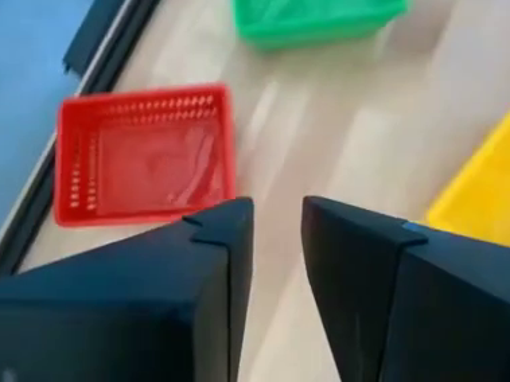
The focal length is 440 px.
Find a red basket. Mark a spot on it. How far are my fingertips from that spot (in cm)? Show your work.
Where the fingertips would meet: pixel (279, 220), depth ≈ 11.0 cm
Red basket: pixel (144, 141), depth ≈ 43.6 cm
Ahead = object depth − fingertip depth = 43.6 − 11.0 = 32.6 cm
Right of the fingertips ≈ -10.5 cm
Down from the fingertips ≈ -2.1 cm
Total distance = √(ahead² + right² + down²) = √(32.6² + (-10.5)² + (-2.1)²) = 34.3 cm
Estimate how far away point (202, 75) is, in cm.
45.6
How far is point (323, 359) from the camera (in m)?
0.37
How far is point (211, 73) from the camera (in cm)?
45.6
